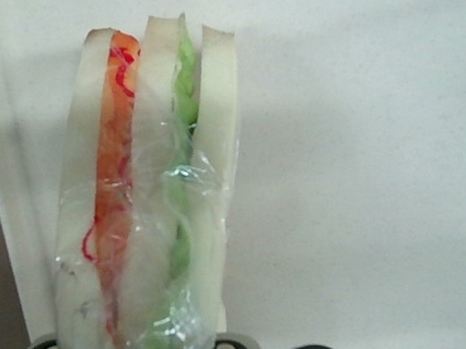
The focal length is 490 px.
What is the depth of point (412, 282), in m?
0.217
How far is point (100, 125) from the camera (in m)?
0.115
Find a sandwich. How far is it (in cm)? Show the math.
Pixel: (144, 238)
Edges: (59, 226), (224, 243)
Size in pixels = sqrt((224 - 59)**2 + (243 - 226)**2) = 166 px
Real size ~ 3.6 cm
Distance = focal length * real size / size in pixels = 490 * 3.6 / 166 = 10.6 cm
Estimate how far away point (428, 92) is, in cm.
19.5
